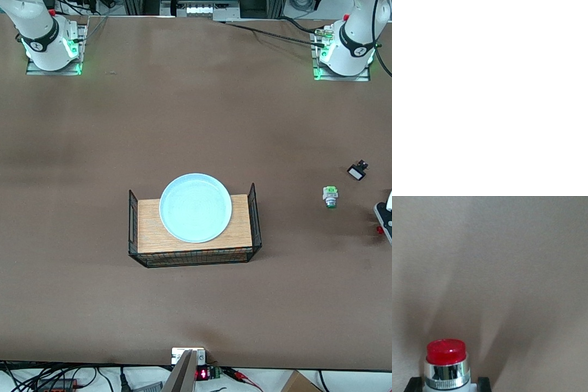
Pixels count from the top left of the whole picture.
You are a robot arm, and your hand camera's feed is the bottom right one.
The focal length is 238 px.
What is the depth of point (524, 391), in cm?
16.8
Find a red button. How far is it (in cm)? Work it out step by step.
Pixel: (446, 362)
Endpoints: (427, 352), (466, 352)
Apparent size = 466 - 427 = 39 px
Actual size ≈ 2.3 cm
Distance = focal length · actual size / apparent size = 238 · 2.3 / 39 = 14.0 cm
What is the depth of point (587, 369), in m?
0.17
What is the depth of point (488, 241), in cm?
15.0
